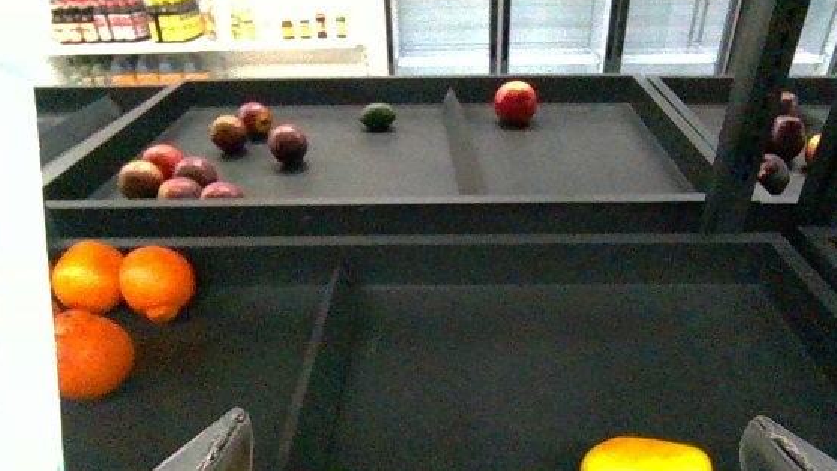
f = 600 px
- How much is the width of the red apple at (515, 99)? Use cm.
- approximately 10 cm
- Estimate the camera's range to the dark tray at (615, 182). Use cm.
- approximately 112 cm
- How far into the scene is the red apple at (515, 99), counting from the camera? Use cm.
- approximately 138 cm
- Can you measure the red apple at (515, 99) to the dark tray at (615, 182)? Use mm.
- approximately 392 mm
